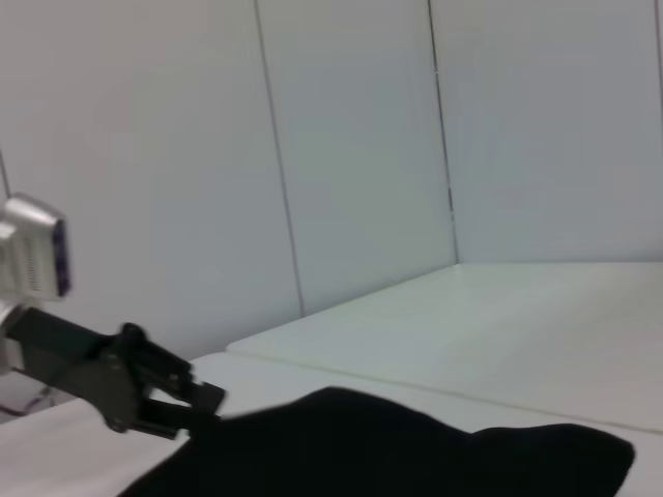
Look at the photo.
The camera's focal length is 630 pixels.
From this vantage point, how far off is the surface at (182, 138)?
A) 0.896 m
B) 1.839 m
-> A
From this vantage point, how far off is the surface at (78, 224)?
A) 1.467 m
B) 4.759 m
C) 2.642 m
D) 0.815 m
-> D
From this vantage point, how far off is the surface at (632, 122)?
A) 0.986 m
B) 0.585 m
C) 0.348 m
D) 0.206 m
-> A
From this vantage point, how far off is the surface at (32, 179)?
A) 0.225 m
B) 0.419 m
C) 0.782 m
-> C
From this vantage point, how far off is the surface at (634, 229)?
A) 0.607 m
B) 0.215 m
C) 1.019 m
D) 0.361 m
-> C
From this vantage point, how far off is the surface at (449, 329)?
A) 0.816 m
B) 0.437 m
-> A
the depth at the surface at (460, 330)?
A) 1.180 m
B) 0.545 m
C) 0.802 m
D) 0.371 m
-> C
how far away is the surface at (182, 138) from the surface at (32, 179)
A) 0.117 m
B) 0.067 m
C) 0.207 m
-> C
